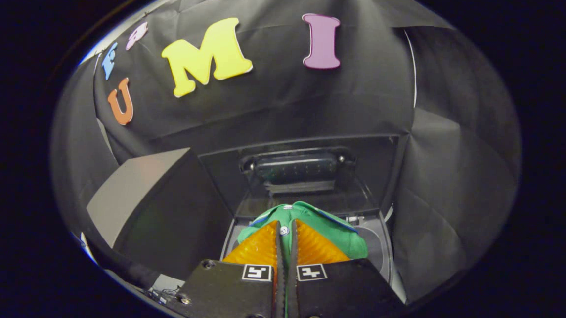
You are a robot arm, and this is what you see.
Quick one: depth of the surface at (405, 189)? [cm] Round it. About 53 cm
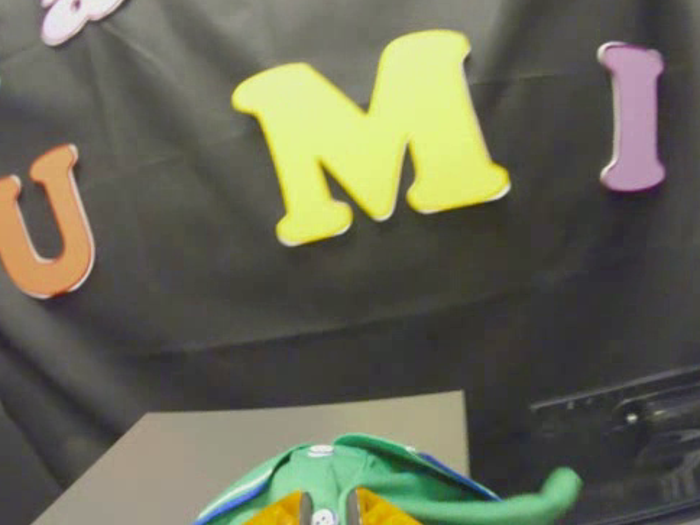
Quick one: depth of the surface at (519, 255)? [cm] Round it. About 68 cm
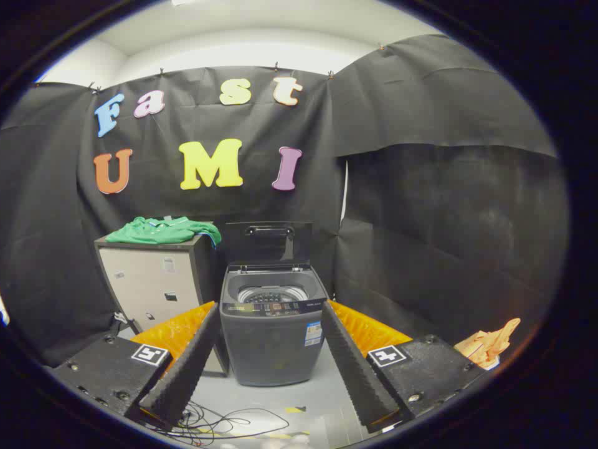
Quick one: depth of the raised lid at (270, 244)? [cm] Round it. About 91 cm
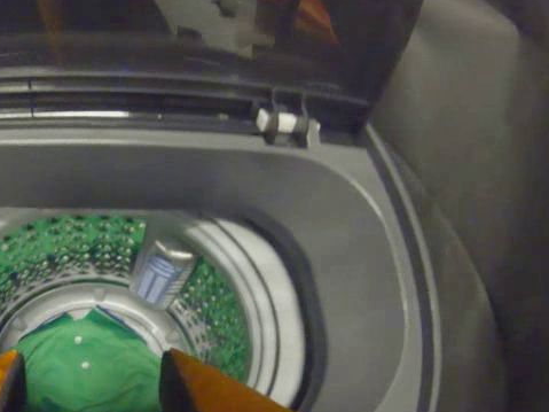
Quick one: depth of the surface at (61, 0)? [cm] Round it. About 14 cm
